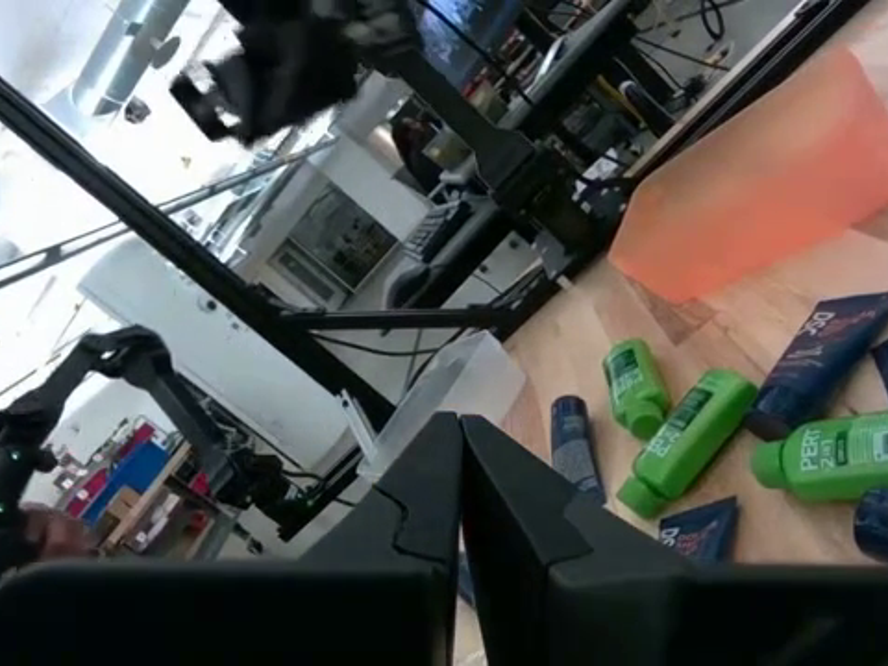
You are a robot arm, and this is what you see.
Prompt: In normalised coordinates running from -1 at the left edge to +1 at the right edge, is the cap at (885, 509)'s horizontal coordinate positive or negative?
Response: positive

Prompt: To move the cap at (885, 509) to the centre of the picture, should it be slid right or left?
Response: left

